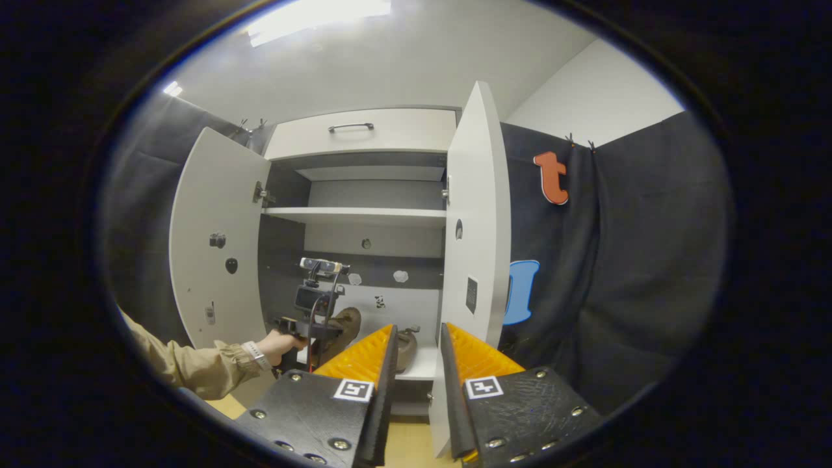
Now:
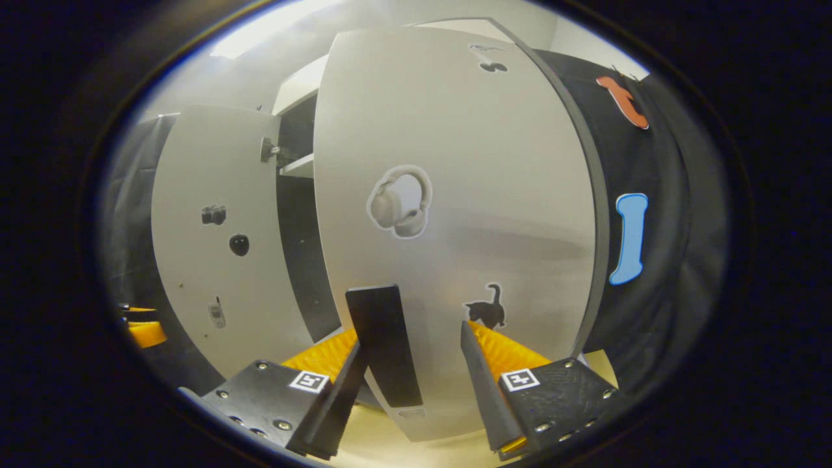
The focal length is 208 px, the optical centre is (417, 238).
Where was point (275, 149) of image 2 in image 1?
[263, 193]
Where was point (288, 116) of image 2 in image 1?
[277, 163]
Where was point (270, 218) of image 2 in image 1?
[252, 248]
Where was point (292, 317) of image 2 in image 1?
[257, 324]
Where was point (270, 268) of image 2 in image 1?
[248, 286]
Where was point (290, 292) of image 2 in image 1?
[259, 306]
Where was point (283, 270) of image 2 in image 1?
[256, 288]
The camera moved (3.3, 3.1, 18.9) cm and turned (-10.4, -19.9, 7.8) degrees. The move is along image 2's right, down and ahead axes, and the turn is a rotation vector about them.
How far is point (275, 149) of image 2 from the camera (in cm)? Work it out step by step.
Match in image 1: (263, 193)
Lens distortion: too large to triangulate
Depth by eye ~ 30.9 cm
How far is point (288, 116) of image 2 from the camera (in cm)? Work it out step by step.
Match in image 1: (277, 163)
Lens distortion: too large to triangulate
Depth by eye ~ 32.4 cm
